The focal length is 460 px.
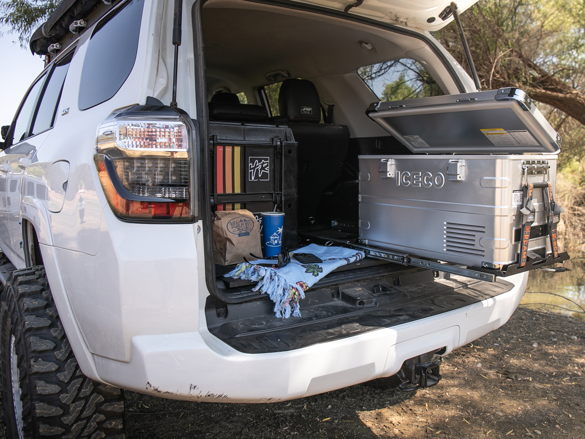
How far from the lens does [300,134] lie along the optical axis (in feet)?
11.3

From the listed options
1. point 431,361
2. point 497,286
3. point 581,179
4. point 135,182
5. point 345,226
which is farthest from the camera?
point 581,179

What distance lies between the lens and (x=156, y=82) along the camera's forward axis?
5.41 ft

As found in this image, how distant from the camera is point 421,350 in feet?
6.22

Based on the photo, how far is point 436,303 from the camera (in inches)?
86.4

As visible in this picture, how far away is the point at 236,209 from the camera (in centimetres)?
261

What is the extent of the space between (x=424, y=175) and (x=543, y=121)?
59 centimetres

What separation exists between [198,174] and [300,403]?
171cm

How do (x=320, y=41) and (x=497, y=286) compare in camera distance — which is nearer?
(x=497, y=286)

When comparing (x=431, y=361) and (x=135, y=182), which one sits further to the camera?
(x=431, y=361)

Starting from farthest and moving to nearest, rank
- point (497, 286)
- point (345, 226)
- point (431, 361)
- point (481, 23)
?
point (481, 23) → point (345, 226) → point (497, 286) → point (431, 361)

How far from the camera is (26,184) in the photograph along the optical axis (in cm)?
232

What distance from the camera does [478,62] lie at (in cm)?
699

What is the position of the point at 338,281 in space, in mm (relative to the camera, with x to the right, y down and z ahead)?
(217, 293, 2165)

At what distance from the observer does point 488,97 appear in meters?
2.19

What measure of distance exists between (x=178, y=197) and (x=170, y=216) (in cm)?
7

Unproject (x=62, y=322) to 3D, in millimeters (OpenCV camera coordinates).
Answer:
(-894, 402, 1752)

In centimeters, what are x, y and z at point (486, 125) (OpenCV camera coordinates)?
(102, -50, 244)

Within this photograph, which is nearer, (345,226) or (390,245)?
(390,245)

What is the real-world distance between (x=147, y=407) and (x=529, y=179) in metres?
2.33

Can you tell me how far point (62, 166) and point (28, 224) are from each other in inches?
28.7

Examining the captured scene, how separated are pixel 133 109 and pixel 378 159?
143 cm

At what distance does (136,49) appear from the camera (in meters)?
1.72
